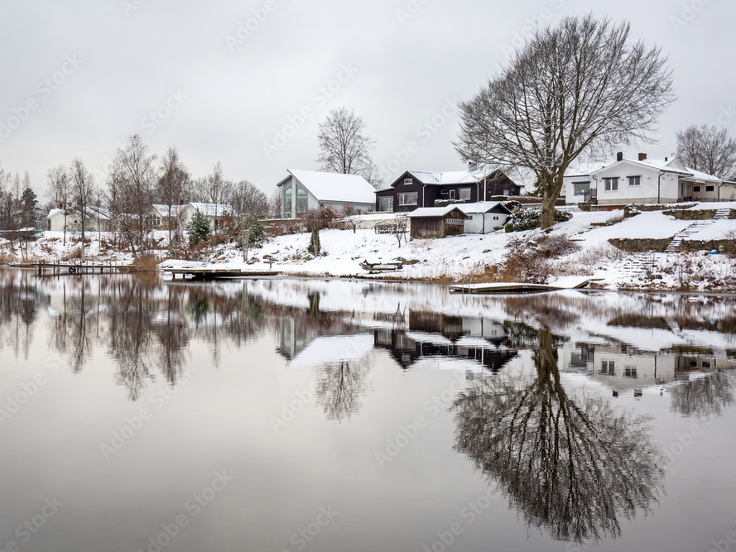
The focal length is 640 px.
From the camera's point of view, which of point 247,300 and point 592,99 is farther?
point 592,99

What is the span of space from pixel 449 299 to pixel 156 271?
3608 cm

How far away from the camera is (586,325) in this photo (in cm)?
1986

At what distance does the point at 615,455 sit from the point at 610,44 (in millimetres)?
39166

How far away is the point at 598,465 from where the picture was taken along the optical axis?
775 centimetres

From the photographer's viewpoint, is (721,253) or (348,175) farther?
(348,175)

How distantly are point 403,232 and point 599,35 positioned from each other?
2110cm

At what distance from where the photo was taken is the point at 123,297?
2999 centimetres

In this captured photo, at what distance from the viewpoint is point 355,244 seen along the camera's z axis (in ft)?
180

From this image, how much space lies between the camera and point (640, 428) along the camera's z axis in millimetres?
9276

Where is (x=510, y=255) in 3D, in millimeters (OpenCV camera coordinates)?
(9414, -1369, 42566)

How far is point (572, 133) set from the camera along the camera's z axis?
42445 millimetres

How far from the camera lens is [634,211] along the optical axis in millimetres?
46760

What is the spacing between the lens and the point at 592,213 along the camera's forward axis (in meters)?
48.6

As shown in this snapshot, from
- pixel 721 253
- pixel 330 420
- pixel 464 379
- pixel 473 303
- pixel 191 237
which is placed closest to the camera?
pixel 330 420

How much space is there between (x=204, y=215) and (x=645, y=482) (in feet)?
245

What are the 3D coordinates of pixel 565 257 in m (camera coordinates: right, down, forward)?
(12.26, -1.13, 39.92)

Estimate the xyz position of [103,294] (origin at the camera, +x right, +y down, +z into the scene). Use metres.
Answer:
(-13.22, 0.91, 31.85)

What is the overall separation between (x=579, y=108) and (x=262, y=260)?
94.9ft

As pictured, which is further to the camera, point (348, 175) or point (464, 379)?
point (348, 175)

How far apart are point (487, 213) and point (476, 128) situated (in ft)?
34.1

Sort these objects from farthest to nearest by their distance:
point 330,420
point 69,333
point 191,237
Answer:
point 191,237
point 69,333
point 330,420

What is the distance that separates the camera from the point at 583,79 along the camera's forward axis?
41483mm
